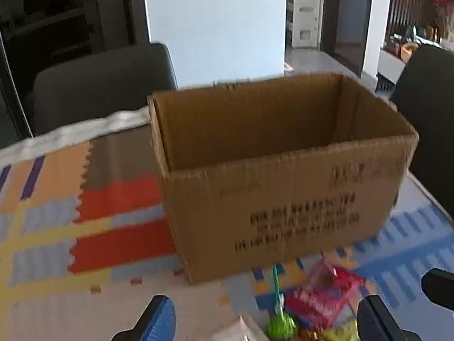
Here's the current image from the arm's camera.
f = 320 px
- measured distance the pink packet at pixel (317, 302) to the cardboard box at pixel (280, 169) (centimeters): 13.6
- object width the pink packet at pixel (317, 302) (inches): 1.8
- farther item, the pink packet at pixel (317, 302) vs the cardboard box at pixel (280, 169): pink packet
